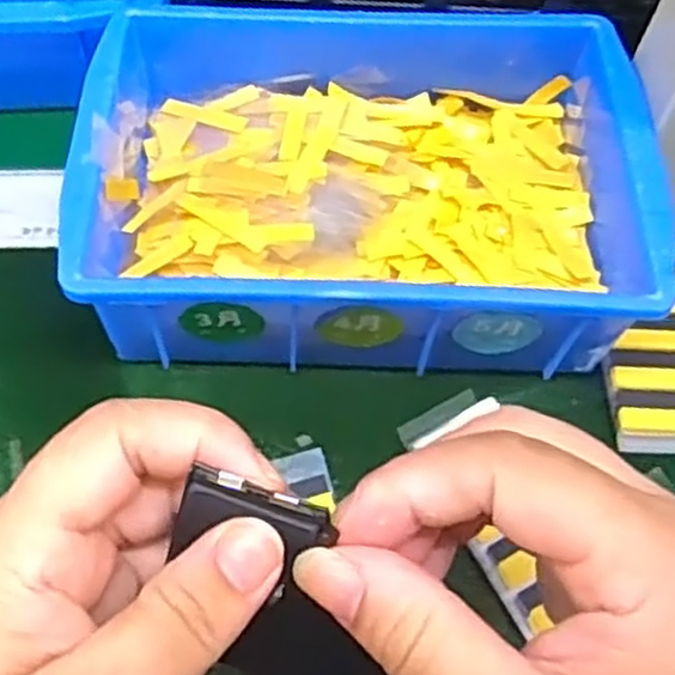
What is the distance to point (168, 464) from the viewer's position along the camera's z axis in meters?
0.174

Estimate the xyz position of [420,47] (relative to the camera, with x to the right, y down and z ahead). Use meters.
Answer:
(0.034, -0.118, 0.333)

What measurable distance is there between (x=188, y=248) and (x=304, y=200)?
0.154ft

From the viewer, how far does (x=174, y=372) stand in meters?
0.312

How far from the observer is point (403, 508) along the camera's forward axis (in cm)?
17.0

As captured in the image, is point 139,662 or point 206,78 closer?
point 139,662

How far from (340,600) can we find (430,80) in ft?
0.784

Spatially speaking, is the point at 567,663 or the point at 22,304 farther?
the point at 22,304

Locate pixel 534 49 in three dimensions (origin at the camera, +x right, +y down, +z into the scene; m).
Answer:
(0.079, -0.115, 0.331)

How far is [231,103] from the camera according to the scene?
339mm

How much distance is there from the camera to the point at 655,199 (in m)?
0.281

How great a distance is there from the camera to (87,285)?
25.7cm

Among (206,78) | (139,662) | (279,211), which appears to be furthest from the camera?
(206,78)

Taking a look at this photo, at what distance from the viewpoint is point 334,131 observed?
0.330 meters

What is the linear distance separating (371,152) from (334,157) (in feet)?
0.049

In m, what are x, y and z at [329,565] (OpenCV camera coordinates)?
(-0.002, 0.046, 0.171)

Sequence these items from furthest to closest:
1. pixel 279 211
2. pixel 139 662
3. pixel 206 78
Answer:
pixel 206 78 > pixel 279 211 > pixel 139 662

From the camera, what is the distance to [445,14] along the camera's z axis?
32.3cm

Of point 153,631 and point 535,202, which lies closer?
point 153,631

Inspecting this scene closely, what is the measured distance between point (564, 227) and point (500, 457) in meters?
0.170

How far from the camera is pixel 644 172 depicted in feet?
0.937

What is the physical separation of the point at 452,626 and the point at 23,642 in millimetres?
80

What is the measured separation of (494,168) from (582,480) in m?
0.193
